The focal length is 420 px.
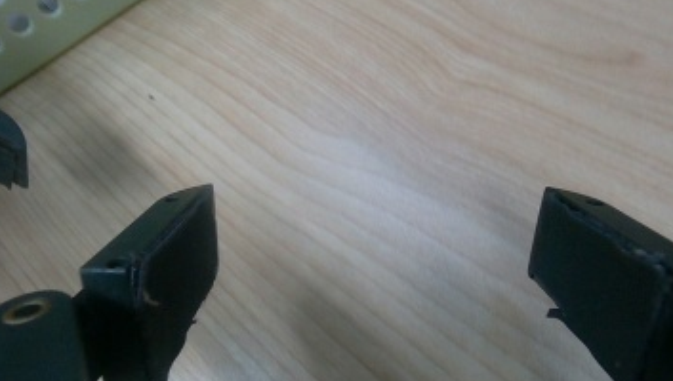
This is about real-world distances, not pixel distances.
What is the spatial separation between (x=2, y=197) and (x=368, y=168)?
146mm

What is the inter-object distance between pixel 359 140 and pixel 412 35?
0.059 metres

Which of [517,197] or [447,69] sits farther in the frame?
[447,69]

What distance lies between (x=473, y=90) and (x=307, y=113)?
0.065m

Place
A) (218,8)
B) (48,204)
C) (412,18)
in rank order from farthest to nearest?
1. (218,8)
2. (412,18)
3. (48,204)

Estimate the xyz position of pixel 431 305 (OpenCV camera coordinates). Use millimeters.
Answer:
(28, 34, 122)

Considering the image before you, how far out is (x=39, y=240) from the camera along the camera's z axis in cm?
15.1

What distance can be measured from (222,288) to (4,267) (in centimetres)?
8.4

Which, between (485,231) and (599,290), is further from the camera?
(485,231)

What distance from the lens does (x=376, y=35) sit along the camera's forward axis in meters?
0.181

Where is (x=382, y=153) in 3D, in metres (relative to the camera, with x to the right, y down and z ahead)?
(0.017, -0.013, 0.150)

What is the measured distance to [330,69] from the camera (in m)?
0.174

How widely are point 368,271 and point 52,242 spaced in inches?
4.57

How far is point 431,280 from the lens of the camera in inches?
4.94

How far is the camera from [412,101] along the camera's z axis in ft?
0.526

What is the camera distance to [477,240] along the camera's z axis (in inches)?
5.11

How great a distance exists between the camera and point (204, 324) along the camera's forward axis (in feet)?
0.419

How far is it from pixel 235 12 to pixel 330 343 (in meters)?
0.162

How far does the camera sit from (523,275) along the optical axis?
12.3 centimetres

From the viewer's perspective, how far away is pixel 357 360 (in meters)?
0.117

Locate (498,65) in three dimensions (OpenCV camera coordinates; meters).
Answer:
(0.064, -0.049, 0.164)

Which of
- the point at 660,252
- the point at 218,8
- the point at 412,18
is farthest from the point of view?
the point at 218,8

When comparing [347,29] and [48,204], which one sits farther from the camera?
[347,29]
